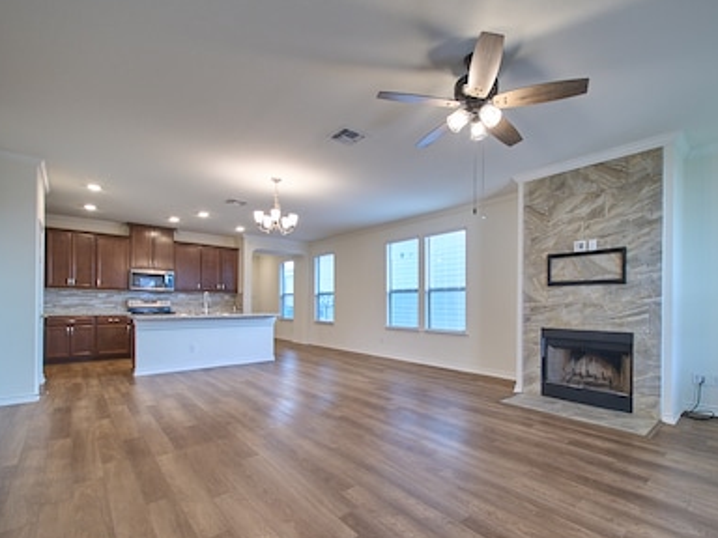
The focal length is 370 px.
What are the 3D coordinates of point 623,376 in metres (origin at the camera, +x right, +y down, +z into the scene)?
(2.70, 1.10, 3.41)

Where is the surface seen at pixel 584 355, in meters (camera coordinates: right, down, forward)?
(2.51, 0.98, 3.79)

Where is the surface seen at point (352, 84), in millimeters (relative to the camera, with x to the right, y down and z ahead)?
(-6, -1253, 2775)

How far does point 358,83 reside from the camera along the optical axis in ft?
9.01

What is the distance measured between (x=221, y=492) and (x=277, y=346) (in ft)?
23.0

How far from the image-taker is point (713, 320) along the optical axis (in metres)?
3.23

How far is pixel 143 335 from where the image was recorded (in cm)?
583

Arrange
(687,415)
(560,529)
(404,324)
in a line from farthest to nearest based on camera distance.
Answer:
(404,324), (687,415), (560,529)

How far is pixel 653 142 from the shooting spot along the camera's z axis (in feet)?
10.9

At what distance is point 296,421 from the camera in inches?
135

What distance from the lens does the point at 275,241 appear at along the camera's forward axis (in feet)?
29.7

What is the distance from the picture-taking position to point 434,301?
6.30m

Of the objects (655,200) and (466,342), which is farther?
(466,342)

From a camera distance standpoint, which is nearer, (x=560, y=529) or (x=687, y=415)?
(x=560, y=529)

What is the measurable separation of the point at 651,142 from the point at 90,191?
685 centimetres

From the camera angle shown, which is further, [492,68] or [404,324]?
[404,324]

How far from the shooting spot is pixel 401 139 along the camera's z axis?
3.60 metres

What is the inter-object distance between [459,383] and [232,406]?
2808 millimetres

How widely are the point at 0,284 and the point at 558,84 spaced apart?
538 cm

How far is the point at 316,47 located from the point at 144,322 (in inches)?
194

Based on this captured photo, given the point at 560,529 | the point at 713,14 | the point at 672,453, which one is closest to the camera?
the point at 560,529

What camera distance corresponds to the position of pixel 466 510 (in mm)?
1826

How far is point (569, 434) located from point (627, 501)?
1.08 meters
